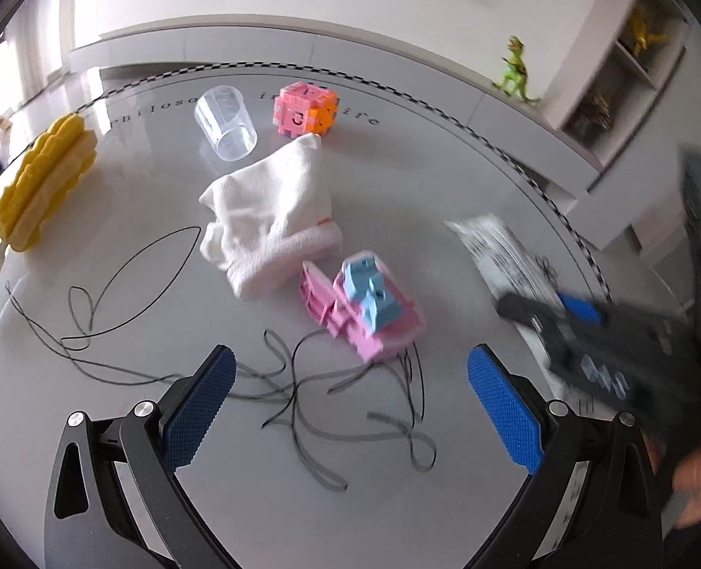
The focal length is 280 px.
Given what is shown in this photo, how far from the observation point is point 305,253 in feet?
0.465

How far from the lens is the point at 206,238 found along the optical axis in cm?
14.0

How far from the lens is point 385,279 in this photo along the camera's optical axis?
0.428ft

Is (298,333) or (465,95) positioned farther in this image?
(465,95)

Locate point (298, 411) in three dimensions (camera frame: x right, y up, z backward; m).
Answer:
(-0.024, -0.059, -0.121)

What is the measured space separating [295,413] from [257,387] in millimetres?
21

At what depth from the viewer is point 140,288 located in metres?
0.128

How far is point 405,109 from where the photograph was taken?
306 millimetres

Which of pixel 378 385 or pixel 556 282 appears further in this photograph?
pixel 556 282

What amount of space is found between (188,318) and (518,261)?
0.196m

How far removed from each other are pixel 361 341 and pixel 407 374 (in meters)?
0.034

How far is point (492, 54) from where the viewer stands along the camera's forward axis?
82.4 cm

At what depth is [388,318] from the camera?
0.120 m

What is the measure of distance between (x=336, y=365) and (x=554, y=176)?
133.9 centimetres

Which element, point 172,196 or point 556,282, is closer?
point 172,196

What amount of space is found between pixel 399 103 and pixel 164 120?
28.1cm

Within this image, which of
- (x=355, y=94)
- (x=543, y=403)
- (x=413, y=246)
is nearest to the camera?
(x=543, y=403)

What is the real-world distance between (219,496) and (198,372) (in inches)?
2.49

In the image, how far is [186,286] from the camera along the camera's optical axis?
137mm

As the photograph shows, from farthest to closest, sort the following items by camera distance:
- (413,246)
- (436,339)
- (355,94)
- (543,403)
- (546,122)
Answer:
(546,122)
(355,94)
(413,246)
(436,339)
(543,403)

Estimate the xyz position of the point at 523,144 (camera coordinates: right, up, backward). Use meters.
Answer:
(0.714, 0.571, -0.912)

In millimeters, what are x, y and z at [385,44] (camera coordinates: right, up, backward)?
(133, 910, -790)

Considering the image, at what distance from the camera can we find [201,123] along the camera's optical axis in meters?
0.177
